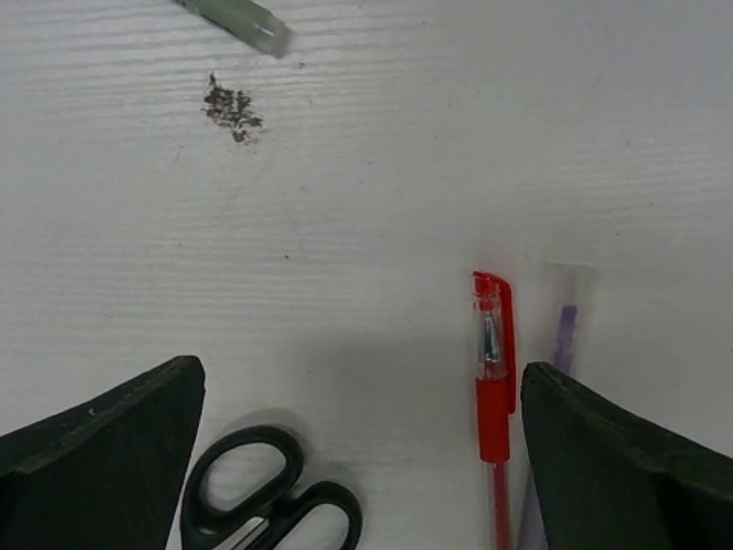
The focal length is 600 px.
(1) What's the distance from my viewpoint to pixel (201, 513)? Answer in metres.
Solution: 0.214 metres.
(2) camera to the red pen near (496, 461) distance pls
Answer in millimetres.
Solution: 201 millimetres.
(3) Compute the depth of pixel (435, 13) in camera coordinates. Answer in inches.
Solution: 7.1 inches.
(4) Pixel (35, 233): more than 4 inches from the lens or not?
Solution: Yes.
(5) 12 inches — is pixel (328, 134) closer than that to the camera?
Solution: Yes.
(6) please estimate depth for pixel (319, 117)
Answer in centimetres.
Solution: 19.0 centimetres.
